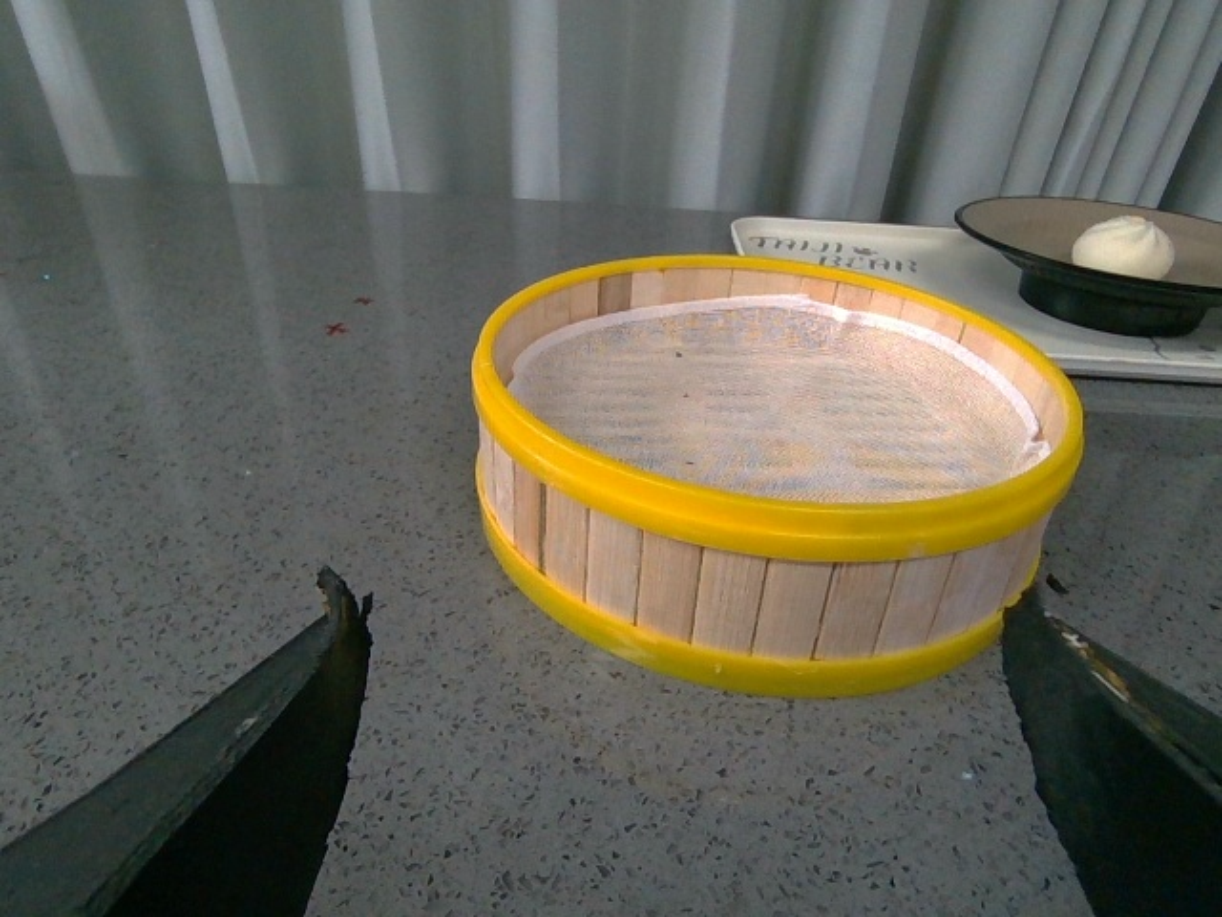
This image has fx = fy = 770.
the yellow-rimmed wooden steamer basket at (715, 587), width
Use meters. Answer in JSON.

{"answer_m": 0.176}

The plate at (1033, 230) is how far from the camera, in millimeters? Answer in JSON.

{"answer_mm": 546}

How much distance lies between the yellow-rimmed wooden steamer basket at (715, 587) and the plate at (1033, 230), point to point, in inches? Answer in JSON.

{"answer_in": 18.9}

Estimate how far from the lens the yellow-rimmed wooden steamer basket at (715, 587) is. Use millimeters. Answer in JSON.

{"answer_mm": 212}

